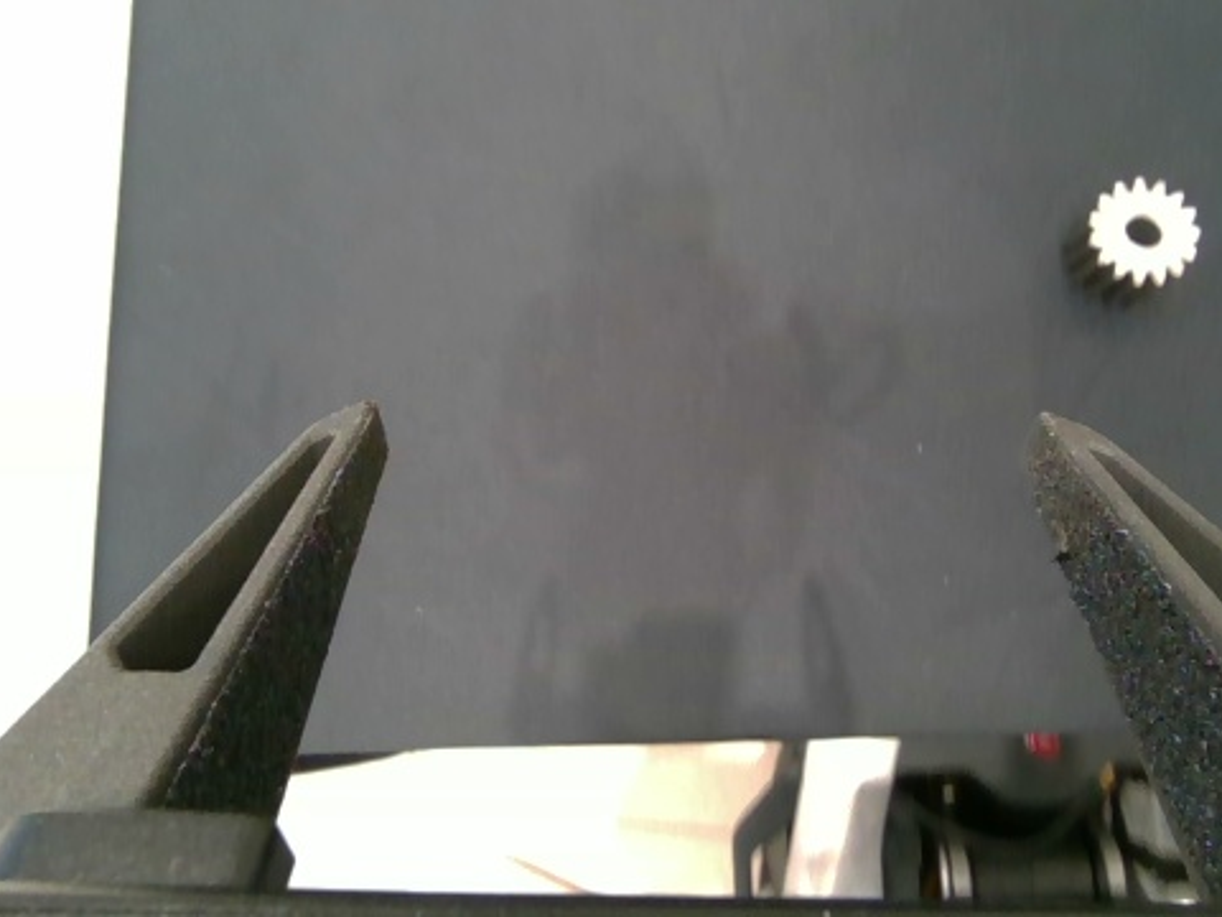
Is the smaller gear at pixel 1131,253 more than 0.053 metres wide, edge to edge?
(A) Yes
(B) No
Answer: B
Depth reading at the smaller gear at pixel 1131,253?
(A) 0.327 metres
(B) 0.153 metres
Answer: A
